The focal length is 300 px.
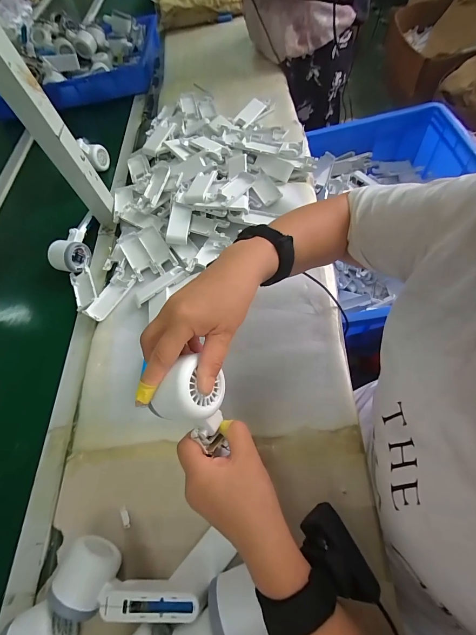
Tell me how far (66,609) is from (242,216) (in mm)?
567

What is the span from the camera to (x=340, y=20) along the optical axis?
701 mm

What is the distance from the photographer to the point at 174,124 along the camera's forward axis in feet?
2.309

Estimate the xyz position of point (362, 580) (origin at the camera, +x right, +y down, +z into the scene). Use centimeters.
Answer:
(10.3, 21.6, 25.0)

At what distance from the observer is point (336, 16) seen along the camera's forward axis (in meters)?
0.690

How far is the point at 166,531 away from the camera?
381mm

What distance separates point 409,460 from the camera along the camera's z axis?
0.836 feet

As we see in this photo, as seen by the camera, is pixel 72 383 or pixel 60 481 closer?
pixel 60 481

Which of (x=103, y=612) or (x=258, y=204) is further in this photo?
(x=258, y=204)

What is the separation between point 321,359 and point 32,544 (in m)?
0.446

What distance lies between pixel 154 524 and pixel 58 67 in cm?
112.4

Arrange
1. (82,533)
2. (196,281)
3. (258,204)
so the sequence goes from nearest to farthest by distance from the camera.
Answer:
(196,281), (82,533), (258,204)

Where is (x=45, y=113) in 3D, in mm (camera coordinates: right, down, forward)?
(-286, -303, 442)

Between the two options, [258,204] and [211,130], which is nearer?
[258,204]

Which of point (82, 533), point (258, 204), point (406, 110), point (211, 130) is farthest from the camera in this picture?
point (406, 110)

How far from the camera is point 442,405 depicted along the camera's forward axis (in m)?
0.246

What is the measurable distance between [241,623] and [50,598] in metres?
0.198

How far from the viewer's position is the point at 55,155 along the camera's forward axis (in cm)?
49.8

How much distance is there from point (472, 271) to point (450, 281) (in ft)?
0.062

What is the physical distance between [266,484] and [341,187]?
0.700 m

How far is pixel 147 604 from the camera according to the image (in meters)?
0.307

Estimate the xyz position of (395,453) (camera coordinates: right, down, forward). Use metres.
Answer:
(0.140, 0.120, 0.269)

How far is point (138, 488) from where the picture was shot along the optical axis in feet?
1.313
